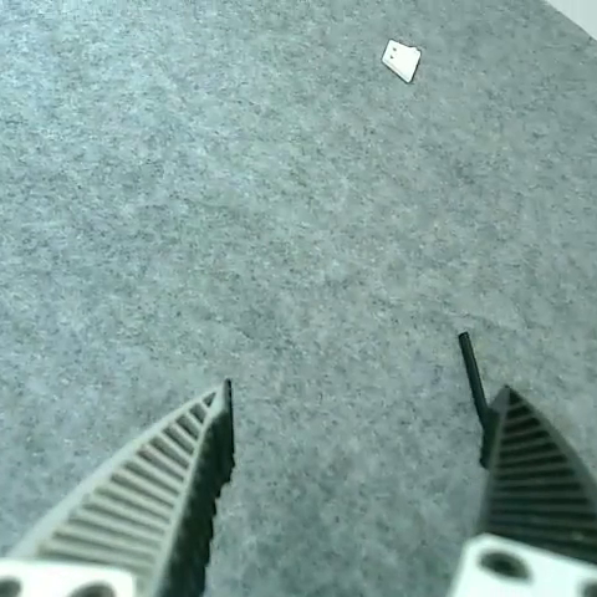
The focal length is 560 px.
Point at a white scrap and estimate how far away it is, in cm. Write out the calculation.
Position in the image: (401, 60)
Edges: (384, 54), (417, 67)
Size in the image = sqrt((417 - 384)**2 + (67 - 54)**2) = 35 px
True size ~ 1.6 cm
Distance from the camera = focal length * true size / size in the image = 560 * 1.6 / 35 = 25.6 cm
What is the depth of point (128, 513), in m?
0.085
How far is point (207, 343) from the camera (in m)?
0.174
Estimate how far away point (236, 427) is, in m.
0.167
